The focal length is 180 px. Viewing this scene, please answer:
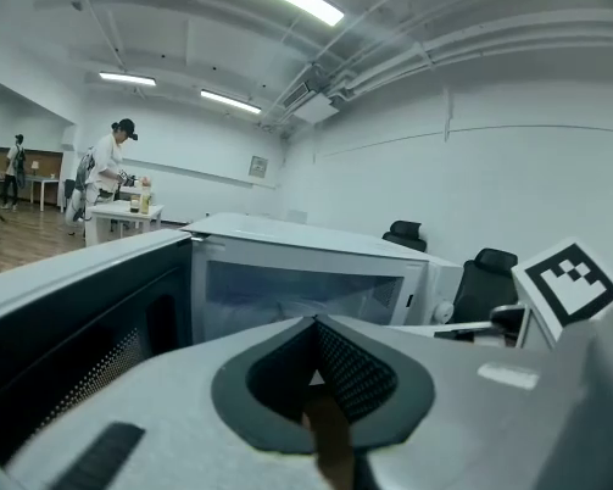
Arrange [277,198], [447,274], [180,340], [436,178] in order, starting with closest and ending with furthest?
[180,340] → [447,274] → [436,178] → [277,198]

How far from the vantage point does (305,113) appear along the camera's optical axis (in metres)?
3.142

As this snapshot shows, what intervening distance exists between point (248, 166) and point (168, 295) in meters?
5.150

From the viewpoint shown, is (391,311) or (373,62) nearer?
(391,311)

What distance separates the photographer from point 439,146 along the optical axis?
5.008 feet

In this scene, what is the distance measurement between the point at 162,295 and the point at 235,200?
501.8 cm

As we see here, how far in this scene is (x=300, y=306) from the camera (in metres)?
0.469

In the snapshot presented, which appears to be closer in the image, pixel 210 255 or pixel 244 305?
pixel 210 255

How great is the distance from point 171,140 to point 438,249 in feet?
18.112

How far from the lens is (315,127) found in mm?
3753

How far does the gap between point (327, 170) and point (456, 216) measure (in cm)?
234.9

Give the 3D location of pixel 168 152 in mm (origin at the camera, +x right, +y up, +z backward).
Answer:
(-3333, 2154, -3521)

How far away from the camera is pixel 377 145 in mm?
2255

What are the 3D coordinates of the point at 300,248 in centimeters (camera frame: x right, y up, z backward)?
(-0.7, -0.3, -20.6)

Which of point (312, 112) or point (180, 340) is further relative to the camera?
point (312, 112)

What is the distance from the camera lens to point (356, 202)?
252.3 cm

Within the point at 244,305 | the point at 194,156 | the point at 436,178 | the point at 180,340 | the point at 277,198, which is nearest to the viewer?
the point at 180,340

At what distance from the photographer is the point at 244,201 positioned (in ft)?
15.704

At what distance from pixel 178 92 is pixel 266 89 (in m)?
2.114

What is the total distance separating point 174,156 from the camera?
3.616 metres

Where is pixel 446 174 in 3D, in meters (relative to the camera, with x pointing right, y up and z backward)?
(1.381, 0.668, -1.475)

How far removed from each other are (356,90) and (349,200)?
1.612 meters

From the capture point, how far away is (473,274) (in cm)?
116.5
